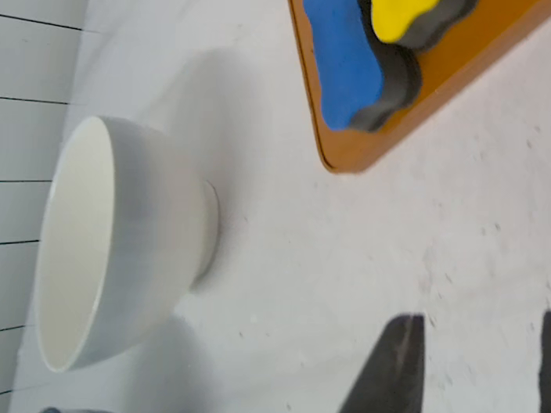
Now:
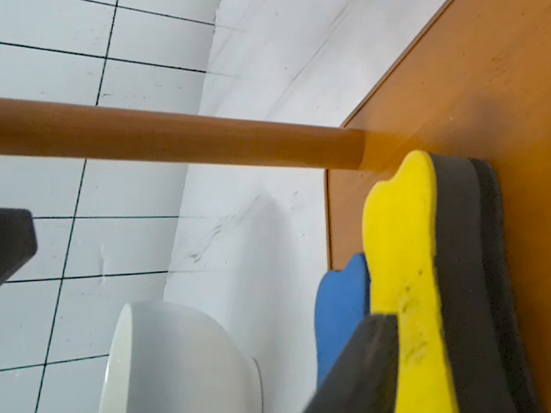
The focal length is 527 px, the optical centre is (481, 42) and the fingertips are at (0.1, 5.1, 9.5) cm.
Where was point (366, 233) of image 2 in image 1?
out of view
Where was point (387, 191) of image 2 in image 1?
out of view
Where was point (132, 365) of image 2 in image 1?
[112, 150]
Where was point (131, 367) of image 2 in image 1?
[111, 151]
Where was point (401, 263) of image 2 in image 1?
out of view
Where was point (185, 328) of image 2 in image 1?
[152, 138]
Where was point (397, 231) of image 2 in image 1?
out of view
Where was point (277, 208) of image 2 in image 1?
[216, 54]
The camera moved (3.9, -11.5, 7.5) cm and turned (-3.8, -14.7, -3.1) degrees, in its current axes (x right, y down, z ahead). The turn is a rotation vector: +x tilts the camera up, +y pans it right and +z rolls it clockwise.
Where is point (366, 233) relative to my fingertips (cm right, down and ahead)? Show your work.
Same point in image 1: out of view, so can't triangulate
Depth by eye ~ 15.1 cm
Right of the camera ~ -3.3 cm
Down from the camera ~ 5.1 cm
From the fingertips = (right, down, depth) - fingertips = (-3.3, 5.1, 15.1) - (0.1, 5.1, 9.5) = (-3.4, 0.0, 5.6) cm
Between the fingers? no
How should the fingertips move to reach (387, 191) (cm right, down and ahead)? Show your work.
Same point in image 1: out of view, so can't triangulate
Depth by eye ~ 14.7 cm
Right of the camera ~ -2.6 cm
Down from the camera ~ 3.9 cm
From the fingertips = (right, down, depth) - fingertips = (-2.6, 3.9, 14.7) - (0.1, 5.1, 9.5) = (-2.7, -1.2, 5.2) cm
Between the fingers? no
